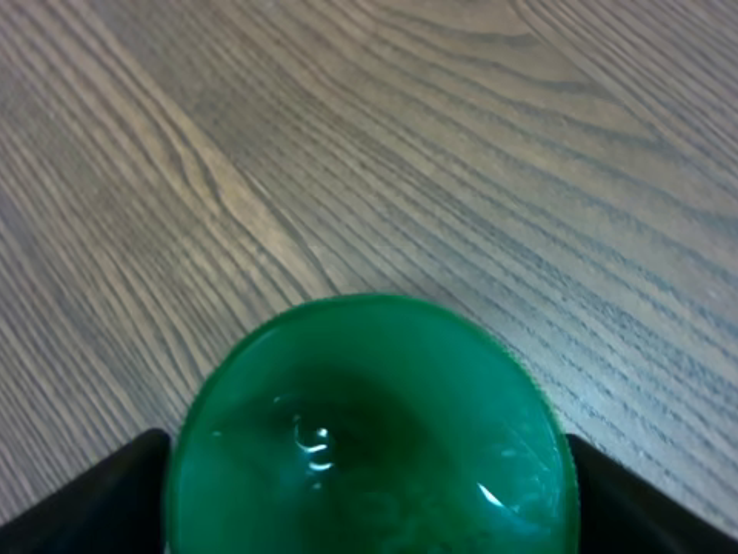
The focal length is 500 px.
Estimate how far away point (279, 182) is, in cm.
18.5
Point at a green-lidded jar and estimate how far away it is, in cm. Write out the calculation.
Position in the image: (372, 440)
Edge pixels: (185, 424), (557, 424)
Size in pixels = 557 - 185 = 372 px
True size ≈ 5.9 cm
Distance from the camera = focal length · true size / size in pixels = 500 · 5.9 / 372 = 7.9 cm
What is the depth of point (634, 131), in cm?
18.2
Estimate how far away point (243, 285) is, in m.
0.176
